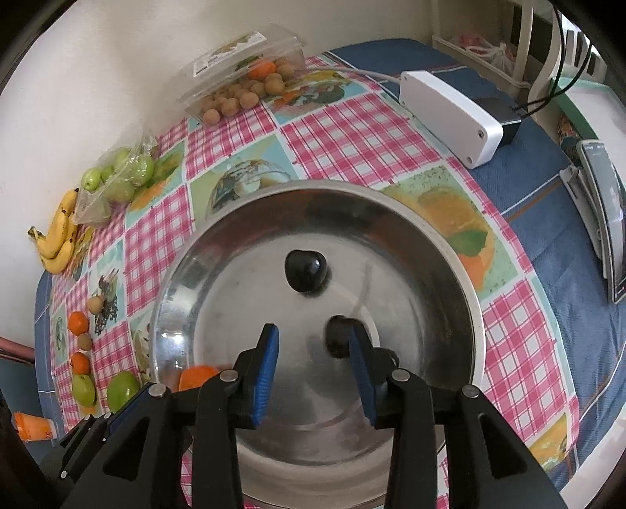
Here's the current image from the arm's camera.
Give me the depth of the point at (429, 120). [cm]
18.3 cm
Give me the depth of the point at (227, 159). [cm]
23.7 cm
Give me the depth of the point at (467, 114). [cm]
13.5 cm
